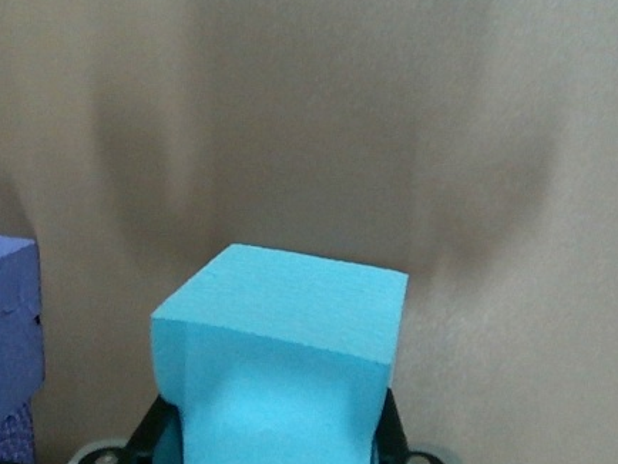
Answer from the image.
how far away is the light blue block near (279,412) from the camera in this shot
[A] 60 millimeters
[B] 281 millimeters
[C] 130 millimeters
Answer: C
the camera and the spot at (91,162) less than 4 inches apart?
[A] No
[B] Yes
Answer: A
